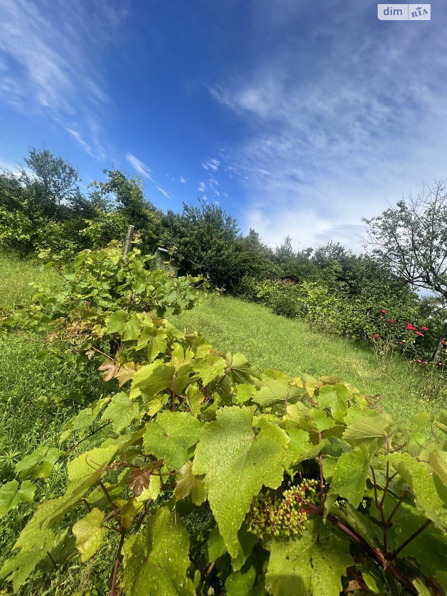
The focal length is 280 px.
Estimate depth: the grape cluster near (281, 511). Roughly is fine.
Roughly 29 centimeters.
Could you estimate how far the green grape leaf near (238, 466) is from the camera? Roughly is fine.
About 29 centimeters.
At what distance from the camera does the vine stem near (410, 539) appear? Roughly is fine.
The depth is 26 centimeters.
How far is the reddish vine stem near (321, 474) from the green grape leaf near (238, 466)? Roughly is fine.
Roughly 10 centimeters in a straight line.
Is the reddish vine stem near (321, 474) less than 10 centimeters out from the lens? True or false?
false
Check which of the spot at pixel (362, 458) and the spot at pixel (169, 418) is farther from the camera.
the spot at pixel (169, 418)
Tell me the distance between the camera and the spot at pixel (234, 497). Roughly is fine.
Estimated at 27 centimeters.
